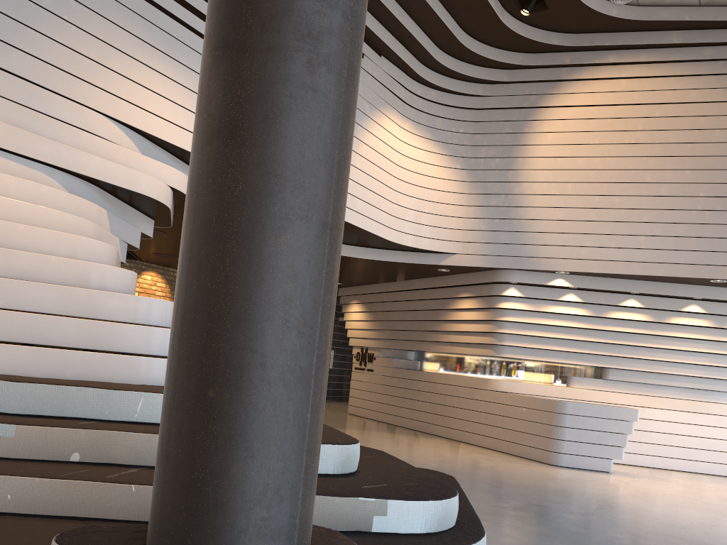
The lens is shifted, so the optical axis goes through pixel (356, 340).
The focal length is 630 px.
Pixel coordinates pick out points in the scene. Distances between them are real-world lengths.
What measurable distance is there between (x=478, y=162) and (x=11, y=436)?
7.79m

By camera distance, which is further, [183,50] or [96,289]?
[183,50]

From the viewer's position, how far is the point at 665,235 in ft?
27.4

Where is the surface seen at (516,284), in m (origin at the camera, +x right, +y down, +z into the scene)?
(2.38, -0.83, 9.31)

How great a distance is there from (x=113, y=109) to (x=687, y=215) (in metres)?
7.11

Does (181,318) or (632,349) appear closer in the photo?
(181,318)

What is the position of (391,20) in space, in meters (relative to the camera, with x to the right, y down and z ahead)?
(0.44, -3.97, 7.76)

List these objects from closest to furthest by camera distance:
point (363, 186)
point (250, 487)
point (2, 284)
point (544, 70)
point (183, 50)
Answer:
point (250, 487)
point (2, 284)
point (183, 50)
point (363, 186)
point (544, 70)

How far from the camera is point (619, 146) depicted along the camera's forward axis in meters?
8.59

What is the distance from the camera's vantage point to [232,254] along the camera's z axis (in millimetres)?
1310

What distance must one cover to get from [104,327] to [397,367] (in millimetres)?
9316

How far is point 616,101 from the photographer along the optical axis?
8.61 meters

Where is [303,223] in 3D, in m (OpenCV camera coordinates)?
(-0.11, -0.25, 1.34)

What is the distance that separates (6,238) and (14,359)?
0.88 meters

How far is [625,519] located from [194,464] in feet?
17.3

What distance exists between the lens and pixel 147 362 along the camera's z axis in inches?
142

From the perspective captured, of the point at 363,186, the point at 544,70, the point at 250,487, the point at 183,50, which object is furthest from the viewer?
the point at 544,70

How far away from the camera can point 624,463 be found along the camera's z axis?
31.3 ft

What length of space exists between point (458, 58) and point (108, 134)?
5749mm

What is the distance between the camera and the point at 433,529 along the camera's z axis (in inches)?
120

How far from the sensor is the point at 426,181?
916cm

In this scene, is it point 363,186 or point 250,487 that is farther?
point 363,186

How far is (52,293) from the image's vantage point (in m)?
3.60
